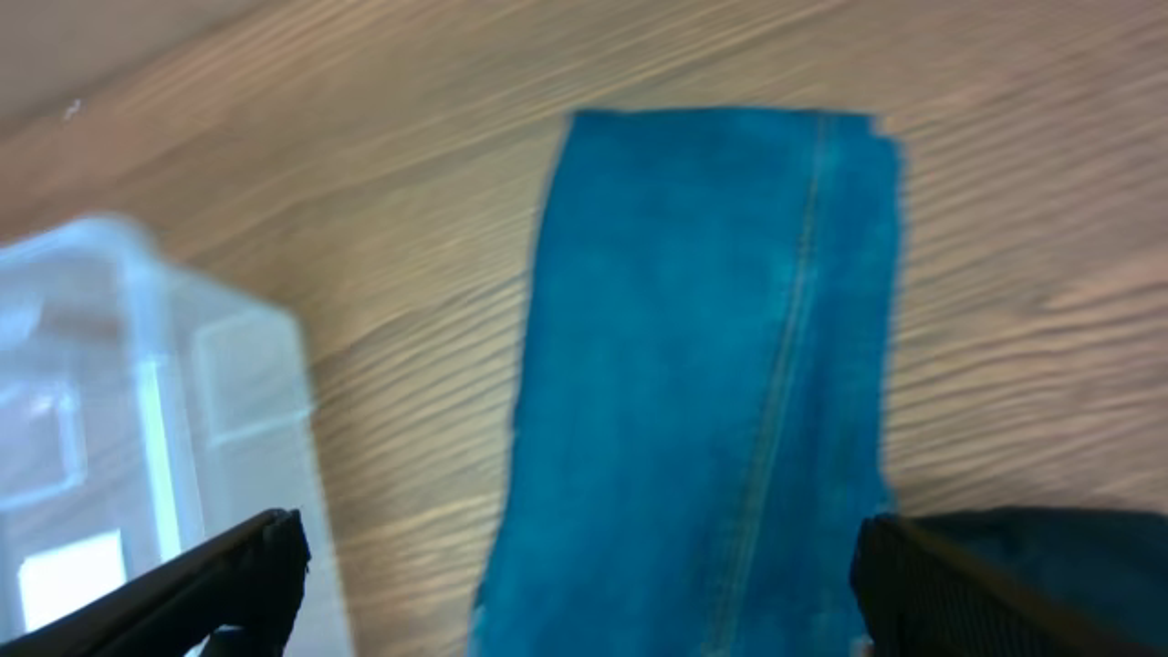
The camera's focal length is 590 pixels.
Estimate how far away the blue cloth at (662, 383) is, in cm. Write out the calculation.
True span ≈ 17.7 cm
Opposite edges: (523, 378), (880, 393)
Span in the image = √((880 - 523)² + (393 - 378)²) = 357 px
Depth = focal length × true span / span in the image = 590 × 17.7 / 357 = 29.3 cm
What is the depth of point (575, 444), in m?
0.292
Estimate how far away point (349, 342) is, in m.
0.378
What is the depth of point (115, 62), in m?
0.436
